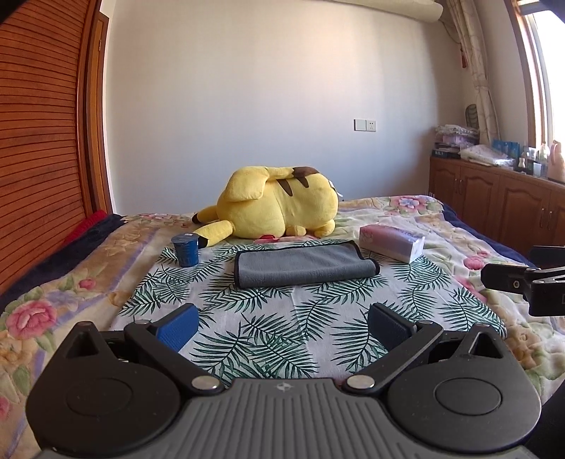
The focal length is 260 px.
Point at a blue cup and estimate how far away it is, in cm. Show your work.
Position in the image: (185, 250)
Edge pixels: (184, 234), (187, 267)
Size in the image = √((187 - 184)² + (267 - 234)²) = 33 px
Real size ≈ 7.6 cm
Distance = focal length × real size / size in the image = 260 × 7.6 / 33 = 59.9 cm
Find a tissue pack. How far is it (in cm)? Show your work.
Position in the image: (392, 243)
Edge pixels: (387, 257), (394, 227)
Size in the image = √((394 - 387)² + (257 - 227)²) = 31 px
Real size ≈ 7.3 cm
Distance = focal length × real size / size in the image = 260 × 7.3 / 31 = 61.2 cm
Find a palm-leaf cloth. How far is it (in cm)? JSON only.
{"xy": [268, 328], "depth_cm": 37.4}
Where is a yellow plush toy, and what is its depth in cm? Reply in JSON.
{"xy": [279, 205], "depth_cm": 78.0}
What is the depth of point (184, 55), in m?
1.354
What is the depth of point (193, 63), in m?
1.387
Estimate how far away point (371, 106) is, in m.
1.605
